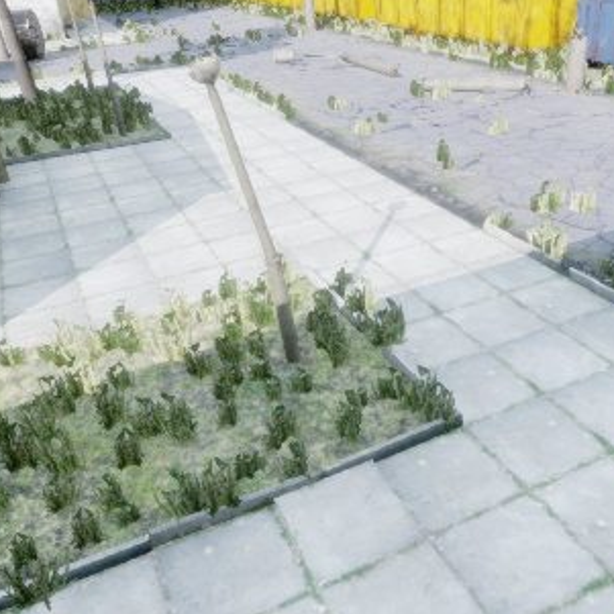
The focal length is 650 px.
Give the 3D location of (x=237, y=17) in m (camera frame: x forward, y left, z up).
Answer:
(42.45, 4.07, 18.22)

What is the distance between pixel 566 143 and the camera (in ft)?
45.9

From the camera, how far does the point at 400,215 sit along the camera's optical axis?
11.2m

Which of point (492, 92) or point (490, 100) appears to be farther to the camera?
point (492, 92)

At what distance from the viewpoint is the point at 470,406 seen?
6.51 m

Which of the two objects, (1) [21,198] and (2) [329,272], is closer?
(2) [329,272]

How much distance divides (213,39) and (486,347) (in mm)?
27941

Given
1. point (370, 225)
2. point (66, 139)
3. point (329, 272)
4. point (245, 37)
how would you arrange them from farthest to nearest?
1. point (245, 37)
2. point (66, 139)
3. point (370, 225)
4. point (329, 272)

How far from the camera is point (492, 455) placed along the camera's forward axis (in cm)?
586

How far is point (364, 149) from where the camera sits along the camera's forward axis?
1482 cm

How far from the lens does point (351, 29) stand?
32.3m

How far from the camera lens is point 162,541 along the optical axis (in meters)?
5.45

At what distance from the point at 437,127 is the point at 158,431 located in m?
11.9

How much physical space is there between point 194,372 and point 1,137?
1333 cm

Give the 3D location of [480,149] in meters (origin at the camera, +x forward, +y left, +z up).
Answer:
(14.12, -3.88, 3.45)

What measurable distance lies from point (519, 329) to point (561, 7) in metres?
20.3

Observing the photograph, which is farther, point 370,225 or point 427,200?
point 427,200

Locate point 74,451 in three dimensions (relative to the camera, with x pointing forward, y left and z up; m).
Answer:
(6.20, 2.07, -1.33)

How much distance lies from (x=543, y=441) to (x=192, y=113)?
52.5 feet

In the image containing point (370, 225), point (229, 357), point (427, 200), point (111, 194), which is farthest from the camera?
point (111, 194)

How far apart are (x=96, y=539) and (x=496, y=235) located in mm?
7153

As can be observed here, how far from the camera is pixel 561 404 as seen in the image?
636 centimetres

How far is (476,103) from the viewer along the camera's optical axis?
17.8m
